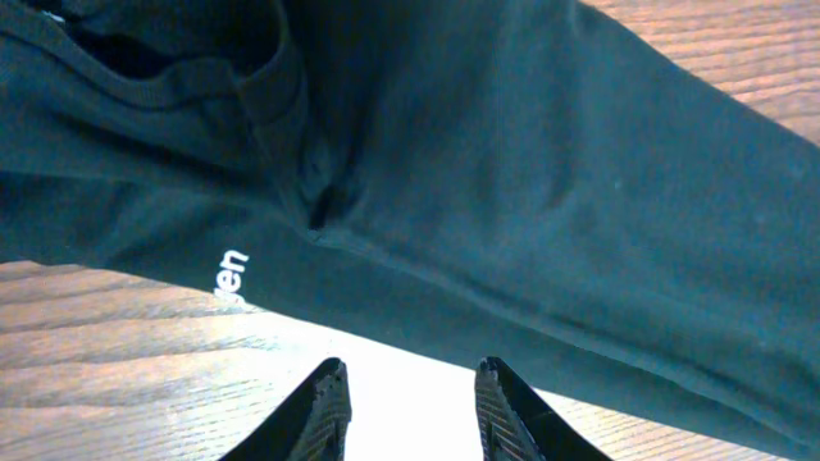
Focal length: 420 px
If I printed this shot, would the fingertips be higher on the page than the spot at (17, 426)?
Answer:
yes
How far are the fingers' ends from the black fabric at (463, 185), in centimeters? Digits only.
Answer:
10.3
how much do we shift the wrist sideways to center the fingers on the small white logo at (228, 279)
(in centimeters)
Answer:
left: 7.4
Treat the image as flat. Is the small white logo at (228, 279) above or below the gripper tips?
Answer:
above
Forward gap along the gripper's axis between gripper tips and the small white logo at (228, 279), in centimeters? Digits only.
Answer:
7.1
